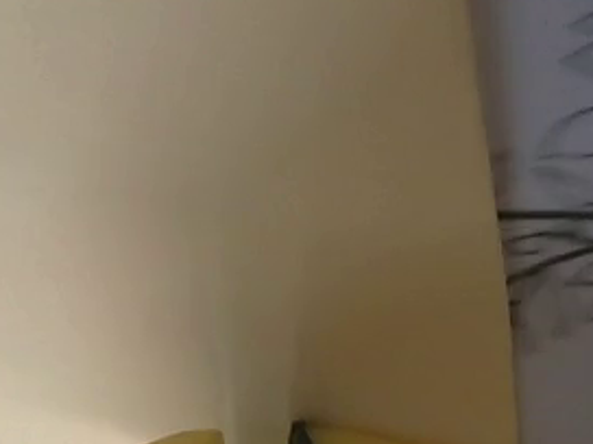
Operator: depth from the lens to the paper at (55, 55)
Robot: The depth is 81 millimeters.
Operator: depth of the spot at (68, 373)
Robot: The depth is 101 millimeters.
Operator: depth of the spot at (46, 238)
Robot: The depth is 93 millimeters.
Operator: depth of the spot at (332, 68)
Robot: The depth is 71 millimeters.
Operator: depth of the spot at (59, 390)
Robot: The depth is 103 millimeters.
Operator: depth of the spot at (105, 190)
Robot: The depth is 87 millimeters.
